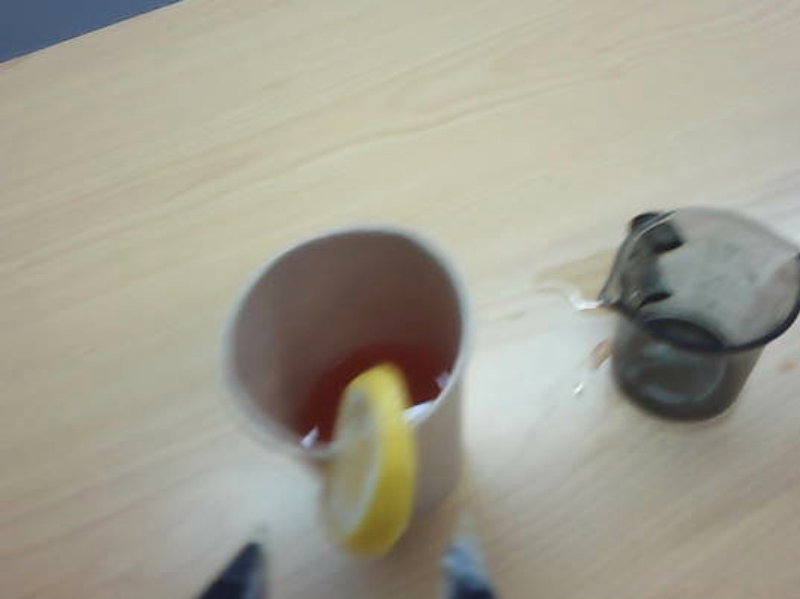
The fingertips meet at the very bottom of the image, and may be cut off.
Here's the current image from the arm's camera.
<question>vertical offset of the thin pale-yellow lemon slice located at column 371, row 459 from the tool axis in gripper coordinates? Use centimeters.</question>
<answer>Shift 3 centimeters down.</answer>
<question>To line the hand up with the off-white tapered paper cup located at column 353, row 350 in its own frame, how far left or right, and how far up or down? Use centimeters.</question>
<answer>You'd move 2 centimeters left and 6 centimeters down.</answer>
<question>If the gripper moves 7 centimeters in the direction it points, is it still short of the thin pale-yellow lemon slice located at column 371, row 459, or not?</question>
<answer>No.</answer>
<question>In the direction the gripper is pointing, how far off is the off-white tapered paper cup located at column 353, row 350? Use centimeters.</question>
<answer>Around 15 centimeters to go.</answer>
